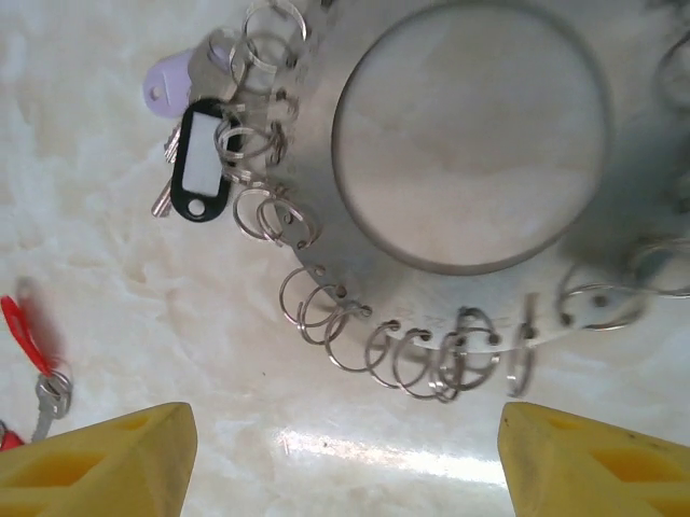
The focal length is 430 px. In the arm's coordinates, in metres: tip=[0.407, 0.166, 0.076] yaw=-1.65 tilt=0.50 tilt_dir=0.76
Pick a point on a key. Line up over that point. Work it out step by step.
Key: at (54, 390)
Where the gripper would land: (415, 338)
Offset right in the image ≈ -0.195 m
Offset up in the image ≈ -0.050 m
Image right, in the arm's axes = (cos(yaw), sin(yaw)) = (cos(-1.65), sin(-1.65)) = (-0.079, -0.997)
Image up, in the arm's axes = (-sin(yaw), cos(yaw)) = (0.997, -0.079)
Move = offset right × image right + offset up × image up = -0.195 × (-0.079, -0.997) + (-0.050) × (0.997, -0.079) = (-0.034, 0.198) m
Target = tip + move = (0.407, 0.166) + (-0.034, 0.198) = (0.373, 0.364) m
Length of the move = √((-0.034)² + 0.198²) = 0.201 m
Already lined up (within 0.02 m)? 0.201 ≥ 0.02, so no
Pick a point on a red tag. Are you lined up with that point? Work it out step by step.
Red tag: at (15, 317)
Where the gripper would land: (415, 338)
Offset right in the image ≈ -0.203 m
Offset up in the image ≈ -0.007 m, ignoring height (the point only appears above the landing spot because of the viewpoint)
Image right, in the arm's axes = (cos(yaw), sin(yaw)) = (cos(-1.65), sin(-1.65)) = (-0.079, -0.997)
Image up, in the arm's axes = (-sin(yaw), cos(yaw)) = (0.997, -0.079)
Move = offset right × image right + offset up × image up = -0.203 × (-0.079, -0.997) + (-0.007) × (0.997, -0.079) = (0.009, 0.203) m
Target = tip + move = (0.407, 0.166) + (0.009, 0.203) = (0.416, 0.369) m
Length of the move = √(0.009² + 0.203²) = 0.203 m
Lined up (within 0.02 m)? 0.203 ≥ 0.02, so no
